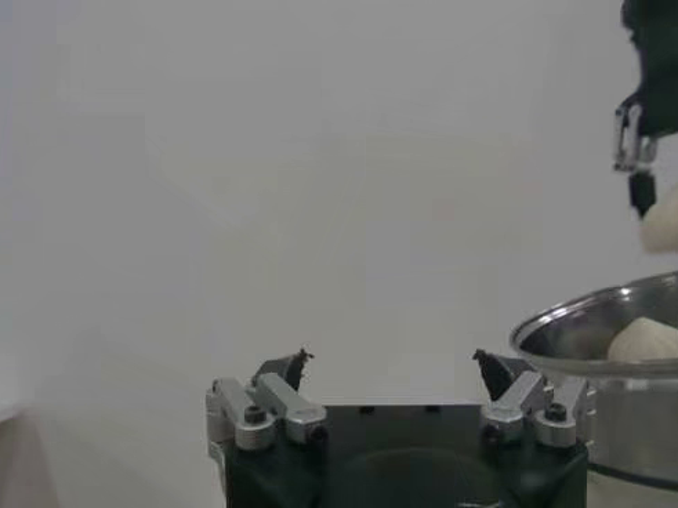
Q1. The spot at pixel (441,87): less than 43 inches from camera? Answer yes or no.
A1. Yes.

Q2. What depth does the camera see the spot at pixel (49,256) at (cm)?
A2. 68.2 centimetres.

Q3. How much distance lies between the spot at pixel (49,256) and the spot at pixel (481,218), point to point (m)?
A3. 0.628 metres.

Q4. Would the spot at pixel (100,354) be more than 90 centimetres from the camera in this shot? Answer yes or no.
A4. No.

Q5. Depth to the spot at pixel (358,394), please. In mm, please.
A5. 664 millimetres.

